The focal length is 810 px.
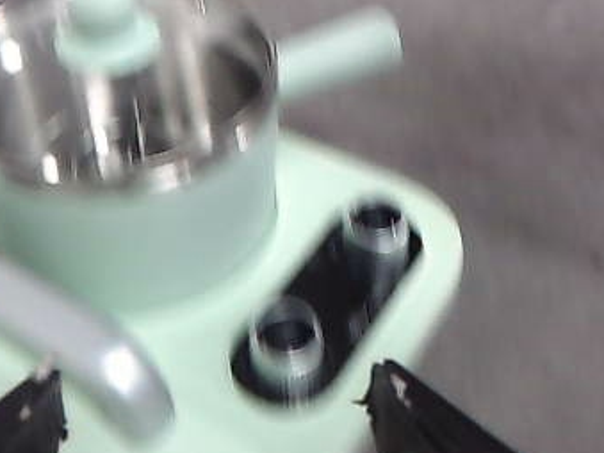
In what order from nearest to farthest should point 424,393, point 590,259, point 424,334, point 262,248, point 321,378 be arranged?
point 424,393 < point 321,378 < point 424,334 < point 262,248 < point 590,259

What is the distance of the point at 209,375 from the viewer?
36.9cm

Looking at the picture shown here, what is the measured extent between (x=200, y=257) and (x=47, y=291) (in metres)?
0.089

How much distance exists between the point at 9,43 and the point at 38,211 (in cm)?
11.6

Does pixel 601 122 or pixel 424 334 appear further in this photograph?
pixel 601 122

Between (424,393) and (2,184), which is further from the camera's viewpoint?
(2,184)

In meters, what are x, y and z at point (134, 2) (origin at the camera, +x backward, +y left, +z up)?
(-0.357, 0.075, 0.101)

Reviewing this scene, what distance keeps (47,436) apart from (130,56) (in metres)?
0.275

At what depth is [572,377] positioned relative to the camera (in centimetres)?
44.0

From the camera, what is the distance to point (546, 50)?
0.644 metres

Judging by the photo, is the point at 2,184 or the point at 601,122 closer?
the point at 2,184

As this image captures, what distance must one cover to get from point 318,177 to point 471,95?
0.645 feet

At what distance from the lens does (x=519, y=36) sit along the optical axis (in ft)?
2.159

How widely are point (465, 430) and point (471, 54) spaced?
1.884ft

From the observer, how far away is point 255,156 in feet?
1.229

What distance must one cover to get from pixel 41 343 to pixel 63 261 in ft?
0.234

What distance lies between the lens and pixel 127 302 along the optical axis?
0.383 meters

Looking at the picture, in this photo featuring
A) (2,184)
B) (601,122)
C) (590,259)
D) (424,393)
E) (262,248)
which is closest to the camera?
(424,393)

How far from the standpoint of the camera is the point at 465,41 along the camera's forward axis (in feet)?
2.140

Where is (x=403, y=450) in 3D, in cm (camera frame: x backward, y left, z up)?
(-10.6, -1.3, -2.8)

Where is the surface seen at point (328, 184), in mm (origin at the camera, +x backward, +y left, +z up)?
(-458, -15, 24)

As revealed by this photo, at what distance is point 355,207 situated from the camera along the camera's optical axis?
420 mm

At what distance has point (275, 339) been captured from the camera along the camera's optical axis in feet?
1.191
